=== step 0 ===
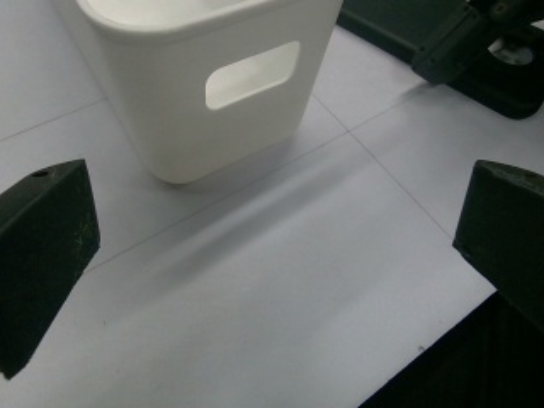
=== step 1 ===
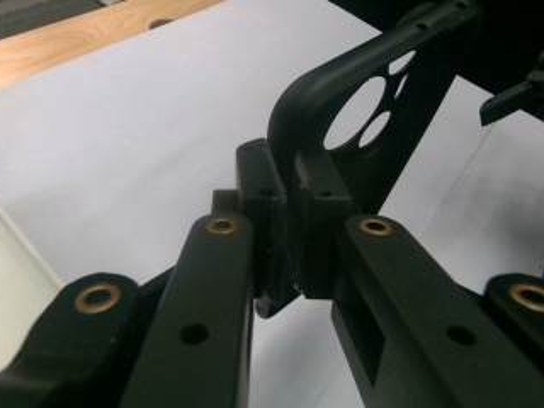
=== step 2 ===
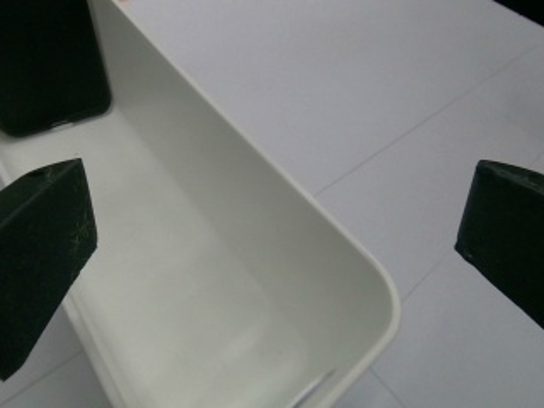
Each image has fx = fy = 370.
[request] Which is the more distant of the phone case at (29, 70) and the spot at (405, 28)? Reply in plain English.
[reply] Out of the phone case at (29, 70) and the spot at (405, 28), the one further from the camera is the spot at (405, 28).
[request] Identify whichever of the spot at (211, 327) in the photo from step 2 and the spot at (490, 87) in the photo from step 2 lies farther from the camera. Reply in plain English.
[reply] From the camera's viewpoint, the farther of the spot at (211, 327) in the photo from step 2 and the spot at (490, 87) in the photo from step 2 is the spot at (490, 87) in the photo from step 2.
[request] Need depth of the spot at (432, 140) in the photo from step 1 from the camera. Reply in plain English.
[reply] As far as I can tell, the spot at (432, 140) in the photo from step 1 is 17.4 inches from the camera.
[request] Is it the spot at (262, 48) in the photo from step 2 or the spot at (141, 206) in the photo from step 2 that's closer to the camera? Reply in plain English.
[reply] From the camera's viewpoint, the closer of the spot at (262, 48) in the photo from step 2 and the spot at (141, 206) in the photo from step 2 is the spot at (141, 206) in the photo from step 2.
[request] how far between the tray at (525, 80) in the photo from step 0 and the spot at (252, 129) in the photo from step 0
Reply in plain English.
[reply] The 3D distance between the tray at (525, 80) in the photo from step 0 and the spot at (252, 129) in the photo from step 0 comes to 7.0 inches.
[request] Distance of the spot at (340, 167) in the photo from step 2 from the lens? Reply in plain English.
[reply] The distance between the camera and the spot at (340, 167) in the photo from step 2 comes out to 11.7 inches.
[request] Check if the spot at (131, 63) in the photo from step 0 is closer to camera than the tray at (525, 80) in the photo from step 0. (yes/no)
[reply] Yes
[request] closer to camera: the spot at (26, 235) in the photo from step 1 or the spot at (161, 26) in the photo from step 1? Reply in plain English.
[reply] Of the spot at (26, 235) in the photo from step 1 and the spot at (161, 26) in the photo from step 1, the camera is closer to the spot at (26, 235) in the photo from step 1.
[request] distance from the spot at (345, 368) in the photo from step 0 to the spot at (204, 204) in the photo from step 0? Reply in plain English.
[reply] Measured in 3D, the distance from the spot at (345, 368) in the photo from step 0 to the spot at (204, 204) in the photo from step 0 is 3.7 inches.
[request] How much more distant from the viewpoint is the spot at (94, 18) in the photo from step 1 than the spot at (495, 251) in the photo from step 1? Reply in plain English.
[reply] The camera's distance to the spot at (94, 18) in the photo from step 1 is greater than its distance to the spot at (495, 251) in the photo from step 1 by 4.2 inches.
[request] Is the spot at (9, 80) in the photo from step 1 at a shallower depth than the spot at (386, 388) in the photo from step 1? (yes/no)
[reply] No
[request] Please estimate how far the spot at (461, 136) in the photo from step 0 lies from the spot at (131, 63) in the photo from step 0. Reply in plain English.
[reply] The actual distance between the spot at (461, 136) in the photo from step 0 and the spot at (131, 63) in the photo from step 0 is close to 7.3 inches.
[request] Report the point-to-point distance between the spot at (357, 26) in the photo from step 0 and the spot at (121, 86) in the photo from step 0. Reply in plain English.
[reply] The real-world distance between the spot at (357, 26) in the photo from step 0 and the spot at (121, 86) in the photo from step 0 is approximately 7.3 inches.
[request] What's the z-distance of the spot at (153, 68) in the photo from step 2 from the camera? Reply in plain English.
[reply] As far as I can tell, the spot at (153, 68) in the photo from step 2 is 7.9 inches from the camera.
